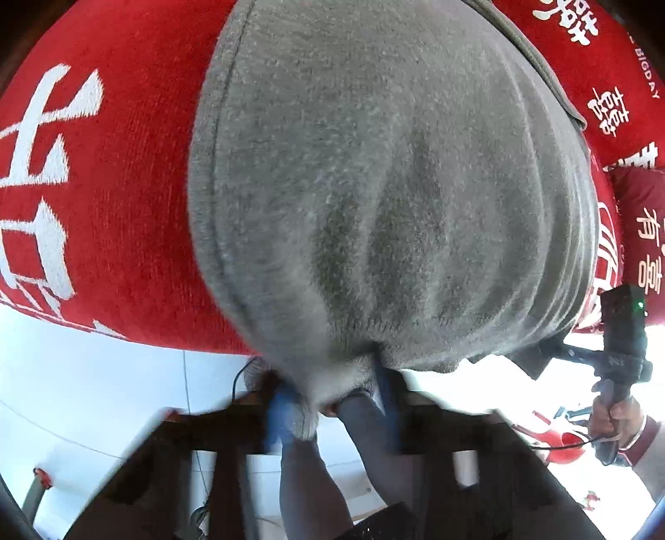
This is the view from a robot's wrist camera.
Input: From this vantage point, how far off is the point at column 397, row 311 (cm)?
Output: approx. 8.5 cm
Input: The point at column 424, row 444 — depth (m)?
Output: approx. 0.060 m
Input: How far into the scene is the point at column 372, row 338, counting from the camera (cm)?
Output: approx. 8.9 cm
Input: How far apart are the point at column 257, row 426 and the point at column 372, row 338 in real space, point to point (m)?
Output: approx. 0.050 m
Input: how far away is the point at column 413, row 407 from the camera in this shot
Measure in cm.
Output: approx. 7.0 cm
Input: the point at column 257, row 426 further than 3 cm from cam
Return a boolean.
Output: true
